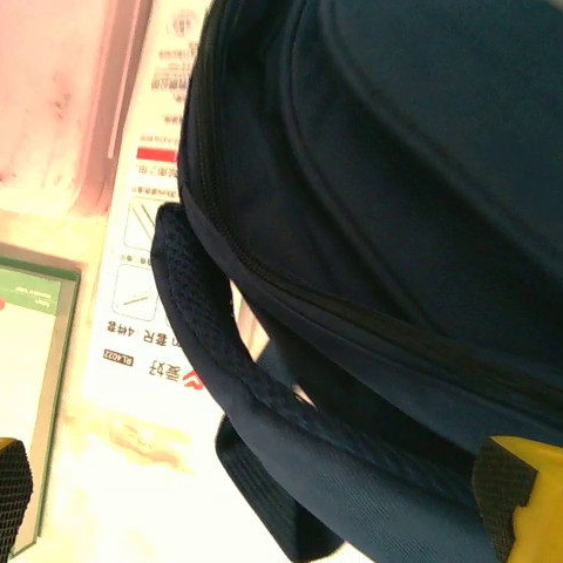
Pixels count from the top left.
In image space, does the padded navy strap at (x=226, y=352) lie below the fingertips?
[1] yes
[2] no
2
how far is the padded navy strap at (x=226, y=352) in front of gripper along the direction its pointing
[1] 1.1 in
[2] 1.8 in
2
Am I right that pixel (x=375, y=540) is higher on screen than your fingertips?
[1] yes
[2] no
2
